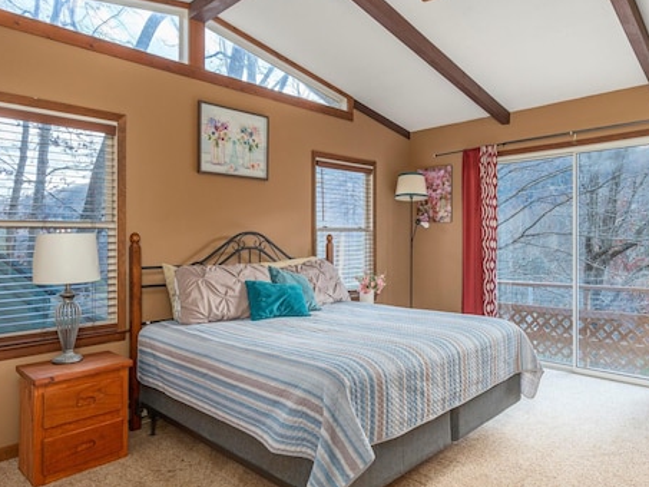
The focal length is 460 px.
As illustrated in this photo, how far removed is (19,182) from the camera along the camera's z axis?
9.62 feet

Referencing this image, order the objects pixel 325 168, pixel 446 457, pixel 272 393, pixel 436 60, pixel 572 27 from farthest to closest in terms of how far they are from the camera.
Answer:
pixel 325 168
pixel 436 60
pixel 572 27
pixel 446 457
pixel 272 393

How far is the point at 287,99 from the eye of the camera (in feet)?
14.0

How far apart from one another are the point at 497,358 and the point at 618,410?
4.21ft

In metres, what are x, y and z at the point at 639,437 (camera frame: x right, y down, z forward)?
(2.01, 1.24, 2.75)

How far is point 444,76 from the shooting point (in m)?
3.96

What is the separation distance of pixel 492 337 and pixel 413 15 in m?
2.43

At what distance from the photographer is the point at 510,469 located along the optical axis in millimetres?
2468

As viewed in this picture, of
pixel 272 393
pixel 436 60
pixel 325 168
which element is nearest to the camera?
pixel 272 393

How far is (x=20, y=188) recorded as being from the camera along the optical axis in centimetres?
293

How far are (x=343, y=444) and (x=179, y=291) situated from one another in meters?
1.83

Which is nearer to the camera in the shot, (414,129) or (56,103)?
(56,103)

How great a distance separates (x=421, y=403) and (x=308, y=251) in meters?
2.44

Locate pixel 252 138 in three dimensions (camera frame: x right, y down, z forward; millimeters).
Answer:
(-602, -912, 4004)

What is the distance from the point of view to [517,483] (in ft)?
7.60

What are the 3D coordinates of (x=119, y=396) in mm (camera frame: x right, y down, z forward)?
(-1164, 875, 2796)

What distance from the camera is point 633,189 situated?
3890 millimetres

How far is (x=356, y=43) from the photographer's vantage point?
3909 millimetres

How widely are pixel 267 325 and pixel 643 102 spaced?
358 cm

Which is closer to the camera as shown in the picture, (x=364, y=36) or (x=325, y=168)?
(x=364, y=36)

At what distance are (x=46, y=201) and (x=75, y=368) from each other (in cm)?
107

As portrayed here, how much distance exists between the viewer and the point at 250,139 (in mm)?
3983

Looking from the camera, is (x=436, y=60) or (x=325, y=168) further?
(x=325, y=168)
